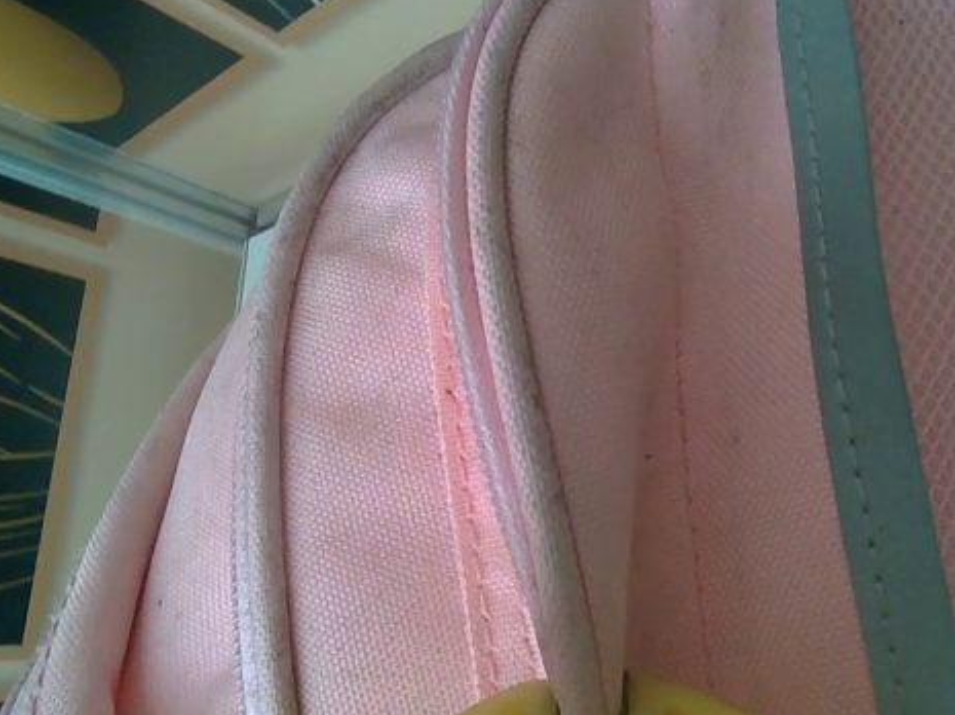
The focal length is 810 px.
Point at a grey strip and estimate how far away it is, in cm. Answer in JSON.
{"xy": [826, 101], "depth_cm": 10.5}
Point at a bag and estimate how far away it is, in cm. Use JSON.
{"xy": [588, 389], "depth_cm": 9.6}
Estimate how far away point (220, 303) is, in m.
0.777
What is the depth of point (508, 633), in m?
0.103
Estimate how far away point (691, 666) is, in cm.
10.1
